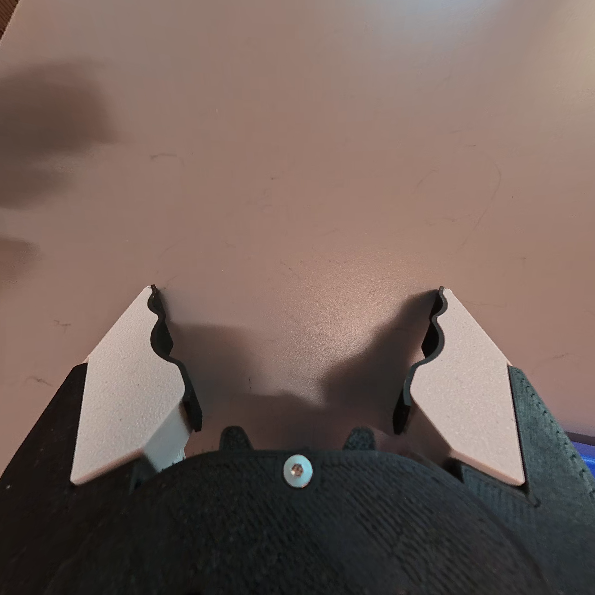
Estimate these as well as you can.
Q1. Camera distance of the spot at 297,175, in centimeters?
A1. Around 16 cm.

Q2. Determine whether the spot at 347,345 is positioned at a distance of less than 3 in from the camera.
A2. Nope.

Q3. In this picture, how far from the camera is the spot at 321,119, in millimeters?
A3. Around 163 mm.

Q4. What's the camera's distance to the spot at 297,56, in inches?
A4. Around 7 in.

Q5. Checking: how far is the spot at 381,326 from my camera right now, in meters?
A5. Around 0.14 m.

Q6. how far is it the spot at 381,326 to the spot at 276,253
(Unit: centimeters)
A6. Around 7 cm.

